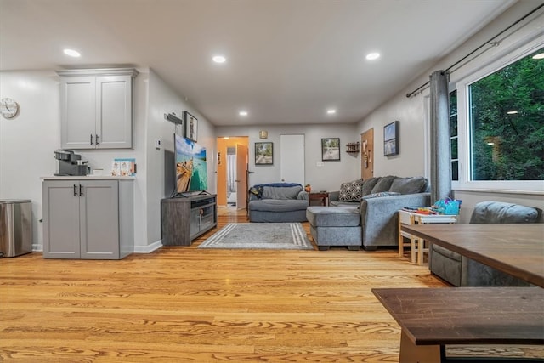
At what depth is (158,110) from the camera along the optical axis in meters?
3.28

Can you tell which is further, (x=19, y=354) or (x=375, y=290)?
(x=19, y=354)

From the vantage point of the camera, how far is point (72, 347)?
50.7 inches

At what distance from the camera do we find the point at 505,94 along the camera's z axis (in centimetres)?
226

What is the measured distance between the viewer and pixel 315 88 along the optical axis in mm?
3848

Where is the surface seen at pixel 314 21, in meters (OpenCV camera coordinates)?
(0.39, -1.46, 2.19)

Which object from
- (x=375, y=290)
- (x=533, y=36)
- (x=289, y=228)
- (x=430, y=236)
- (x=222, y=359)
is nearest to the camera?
(x=430, y=236)

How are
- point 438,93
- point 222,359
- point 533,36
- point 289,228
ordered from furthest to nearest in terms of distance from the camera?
point 289,228 > point 438,93 > point 533,36 > point 222,359

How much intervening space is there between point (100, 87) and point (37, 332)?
8.90 feet

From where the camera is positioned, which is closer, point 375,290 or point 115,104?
point 375,290

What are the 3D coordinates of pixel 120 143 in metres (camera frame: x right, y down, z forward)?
(-1.88, -0.47, 2.98)

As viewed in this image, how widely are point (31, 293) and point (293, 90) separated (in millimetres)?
3847

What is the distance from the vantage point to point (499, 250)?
556 mm

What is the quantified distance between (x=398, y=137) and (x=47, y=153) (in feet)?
16.8

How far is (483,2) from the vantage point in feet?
6.47

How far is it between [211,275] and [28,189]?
9.43 ft

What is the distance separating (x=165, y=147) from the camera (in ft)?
11.4

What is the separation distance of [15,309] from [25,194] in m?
2.18

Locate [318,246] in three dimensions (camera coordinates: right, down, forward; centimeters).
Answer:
(60, 84, 309)

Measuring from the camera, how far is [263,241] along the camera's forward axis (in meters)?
3.49

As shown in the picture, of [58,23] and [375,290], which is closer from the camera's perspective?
[375,290]

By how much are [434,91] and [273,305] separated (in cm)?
291

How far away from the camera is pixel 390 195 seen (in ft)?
9.89
